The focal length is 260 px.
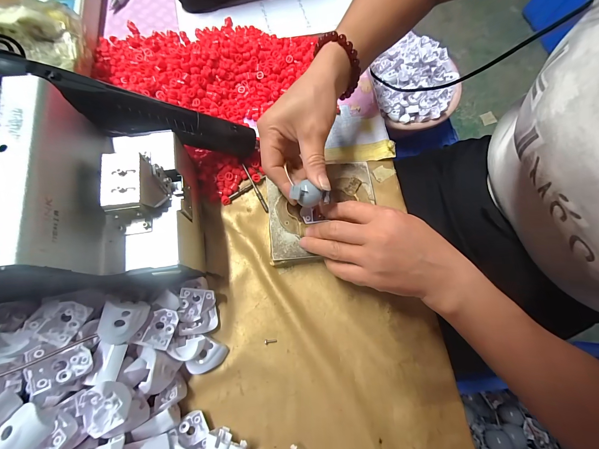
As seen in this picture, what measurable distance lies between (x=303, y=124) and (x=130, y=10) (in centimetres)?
40.2

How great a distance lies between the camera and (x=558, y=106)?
187mm

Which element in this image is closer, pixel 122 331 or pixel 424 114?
pixel 122 331

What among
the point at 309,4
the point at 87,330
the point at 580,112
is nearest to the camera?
the point at 580,112

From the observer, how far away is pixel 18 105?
0.159 m

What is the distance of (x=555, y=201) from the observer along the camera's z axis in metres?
0.203

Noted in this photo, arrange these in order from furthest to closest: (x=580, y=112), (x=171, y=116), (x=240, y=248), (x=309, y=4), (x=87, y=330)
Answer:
(x=309, y=4) > (x=240, y=248) > (x=171, y=116) > (x=87, y=330) > (x=580, y=112)

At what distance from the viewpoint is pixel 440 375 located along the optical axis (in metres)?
0.261

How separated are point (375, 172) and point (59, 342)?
33.7 cm

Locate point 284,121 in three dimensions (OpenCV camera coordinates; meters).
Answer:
(-0.013, -0.087, 0.219)

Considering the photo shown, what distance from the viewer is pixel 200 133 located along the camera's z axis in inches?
10.21

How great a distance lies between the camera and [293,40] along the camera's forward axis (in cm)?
36.5

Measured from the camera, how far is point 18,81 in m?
0.164

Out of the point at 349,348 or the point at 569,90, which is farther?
the point at 349,348

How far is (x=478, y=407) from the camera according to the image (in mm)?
486

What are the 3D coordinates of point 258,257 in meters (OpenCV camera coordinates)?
(-0.044, 0.036, 0.280)

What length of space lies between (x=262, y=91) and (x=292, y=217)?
18.5 centimetres

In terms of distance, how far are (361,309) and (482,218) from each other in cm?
19.3

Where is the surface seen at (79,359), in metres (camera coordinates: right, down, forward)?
(-0.165, 0.101, 0.194)

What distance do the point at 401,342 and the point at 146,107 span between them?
0.335 metres

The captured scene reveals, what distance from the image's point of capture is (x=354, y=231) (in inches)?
8.44

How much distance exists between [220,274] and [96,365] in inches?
4.69
